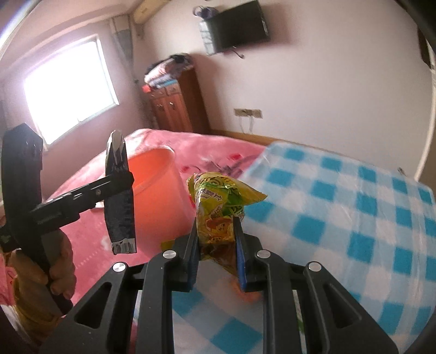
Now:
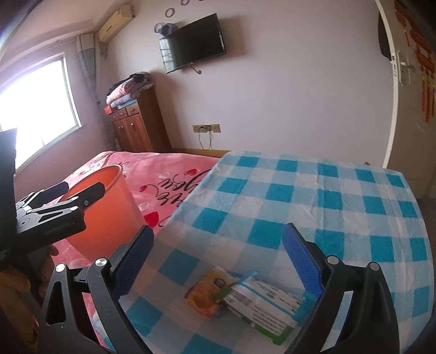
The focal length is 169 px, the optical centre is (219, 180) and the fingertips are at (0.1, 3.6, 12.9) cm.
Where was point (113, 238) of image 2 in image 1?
[161, 221]
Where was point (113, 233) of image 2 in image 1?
[161, 215]
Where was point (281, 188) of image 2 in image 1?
[324, 186]
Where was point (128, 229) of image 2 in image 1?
[176, 211]
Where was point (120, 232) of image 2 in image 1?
[168, 214]
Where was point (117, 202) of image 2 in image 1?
[166, 185]
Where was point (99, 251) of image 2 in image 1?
[146, 234]
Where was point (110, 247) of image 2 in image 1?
[158, 230]
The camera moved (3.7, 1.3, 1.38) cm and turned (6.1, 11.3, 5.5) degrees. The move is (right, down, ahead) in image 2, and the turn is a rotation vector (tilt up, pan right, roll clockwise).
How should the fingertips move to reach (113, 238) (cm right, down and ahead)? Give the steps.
Same point in image 1: (161, 221)
Lens distortion: too large to triangulate
Depth ≈ 24.9 cm
Right of the camera ≈ -19.3 cm
Down from the camera ≈ 10.7 cm
Offset = (right, down, depth) - fingertips = (-19.3, 10.7, 24.9) - (0.1, 3.6, 12.9) = (-19.4, 7.1, 12.0) cm
Would the fingertips close on that exact spot? no
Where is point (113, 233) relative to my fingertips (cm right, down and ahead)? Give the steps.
Same point in image 1: (161, 215)
Lens distortion: too large to triangulate
Depth ≈ 24.8 cm
Right of the camera ≈ -19.2 cm
Down from the camera ≈ 9.6 cm
Offset = (right, down, depth) - fingertips = (-19.2, 9.6, 24.8) - (0.1, 3.6, 12.9) = (-19.3, 6.0, 11.9) cm
Would the fingertips close on that exact spot? no
